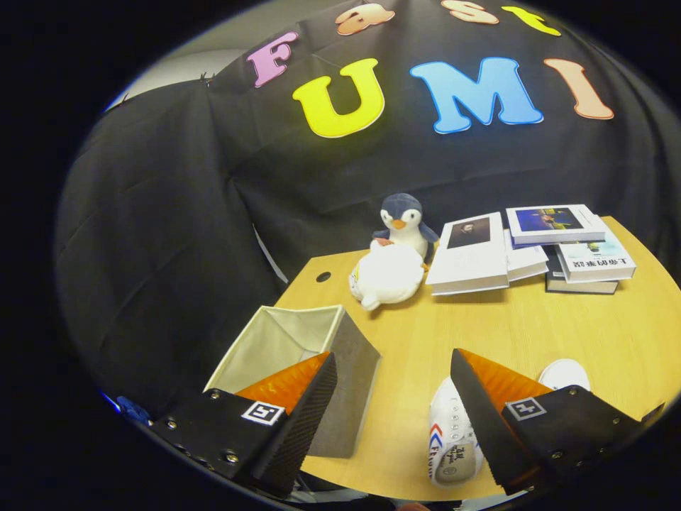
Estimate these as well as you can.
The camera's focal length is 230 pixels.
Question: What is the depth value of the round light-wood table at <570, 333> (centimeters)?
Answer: 22.6

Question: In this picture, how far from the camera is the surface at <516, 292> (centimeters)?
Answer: 37.3

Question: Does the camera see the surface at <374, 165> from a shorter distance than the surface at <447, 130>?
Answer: No

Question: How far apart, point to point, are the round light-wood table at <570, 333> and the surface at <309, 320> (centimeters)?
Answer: 46.7

